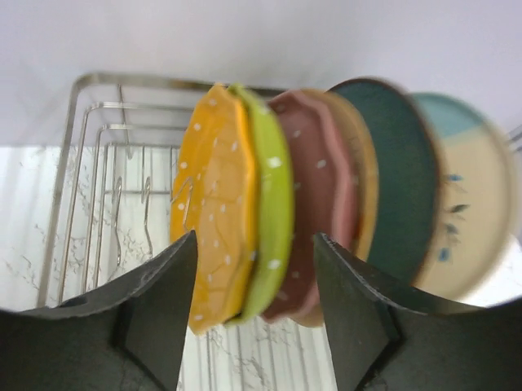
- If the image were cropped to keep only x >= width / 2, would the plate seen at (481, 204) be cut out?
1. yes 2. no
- 2.
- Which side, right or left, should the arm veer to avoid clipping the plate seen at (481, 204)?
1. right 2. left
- 2.
